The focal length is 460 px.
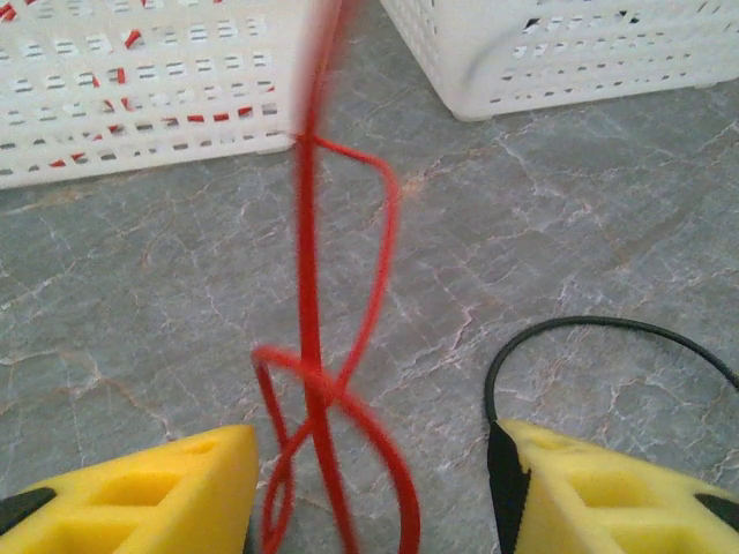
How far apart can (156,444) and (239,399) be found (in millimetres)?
29

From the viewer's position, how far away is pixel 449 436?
0.152 metres

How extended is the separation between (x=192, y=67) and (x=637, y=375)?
0.650 ft

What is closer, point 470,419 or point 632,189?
point 470,419

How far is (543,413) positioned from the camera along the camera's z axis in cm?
15.8

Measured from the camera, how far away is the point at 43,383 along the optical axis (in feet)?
0.519

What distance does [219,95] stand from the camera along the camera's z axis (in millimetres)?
180

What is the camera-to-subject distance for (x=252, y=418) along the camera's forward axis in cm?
15.4

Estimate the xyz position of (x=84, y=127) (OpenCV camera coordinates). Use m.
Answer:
(-0.110, -0.060, 0.178)

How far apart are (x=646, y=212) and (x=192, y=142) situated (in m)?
0.215

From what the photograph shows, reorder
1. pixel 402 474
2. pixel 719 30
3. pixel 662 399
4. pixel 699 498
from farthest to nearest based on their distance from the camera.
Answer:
pixel 719 30
pixel 662 399
pixel 402 474
pixel 699 498

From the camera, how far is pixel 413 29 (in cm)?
25.4

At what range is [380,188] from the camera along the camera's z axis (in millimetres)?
220

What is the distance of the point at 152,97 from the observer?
0.565ft

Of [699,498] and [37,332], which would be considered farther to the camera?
[37,332]

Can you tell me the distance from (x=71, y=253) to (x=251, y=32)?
11.9cm

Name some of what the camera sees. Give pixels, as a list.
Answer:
- black cable (601, 321)

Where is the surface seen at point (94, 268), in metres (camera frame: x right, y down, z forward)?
(-0.112, -0.004, 0.188)
